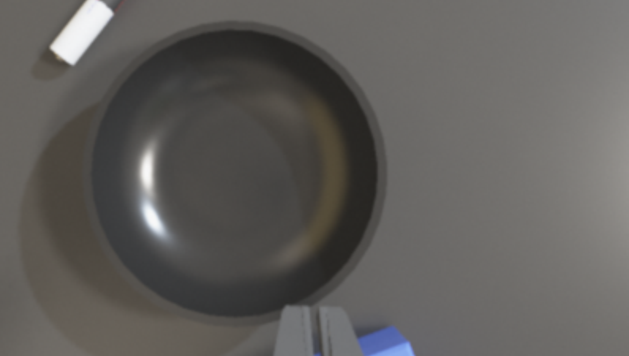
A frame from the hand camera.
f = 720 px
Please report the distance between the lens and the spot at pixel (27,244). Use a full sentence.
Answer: The range from the camera to the spot at pixel (27,244) is 25.6 cm.
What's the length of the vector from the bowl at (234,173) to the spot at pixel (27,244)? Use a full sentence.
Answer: distance from the bowl at (234,173) to the spot at pixel (27,244) is roughly 8.1 cm
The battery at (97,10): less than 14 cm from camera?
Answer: No.
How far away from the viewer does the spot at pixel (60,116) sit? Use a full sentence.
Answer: The distance between the lens and the spot at pixel (60,116) is 25.8 cm.
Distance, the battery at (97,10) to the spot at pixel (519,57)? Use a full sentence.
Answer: Going straight from the battery at (97,10) to the spot at pixel (519,57) covers 15.2 cm.
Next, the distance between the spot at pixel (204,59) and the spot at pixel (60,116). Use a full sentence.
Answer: The estimated distance from the spot at pixel (60,116) to the spot at pixel (204,59) is 6.0 cm.
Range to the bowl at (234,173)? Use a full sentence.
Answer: The bowl at (234,173) is at a depth of 25.6 cm.
